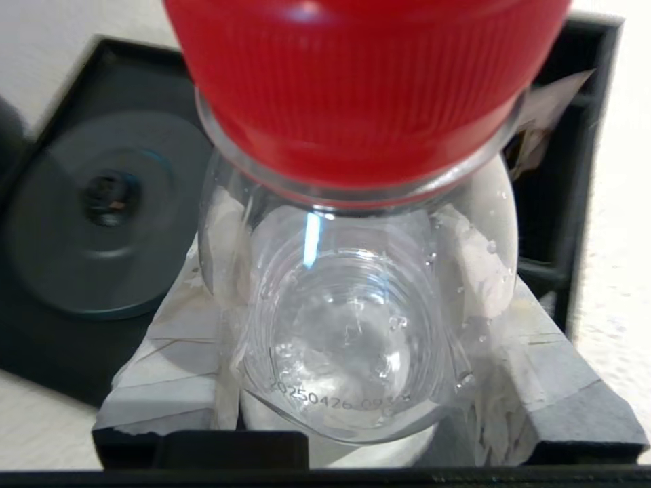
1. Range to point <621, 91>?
Around 31.3cm.
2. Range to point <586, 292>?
Around 25.8cm.
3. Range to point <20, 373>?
Around 25.1cm.
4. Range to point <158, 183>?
Around 28.5cm.
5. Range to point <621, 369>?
Around 24.0cm.
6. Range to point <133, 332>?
Around 25.9cm.
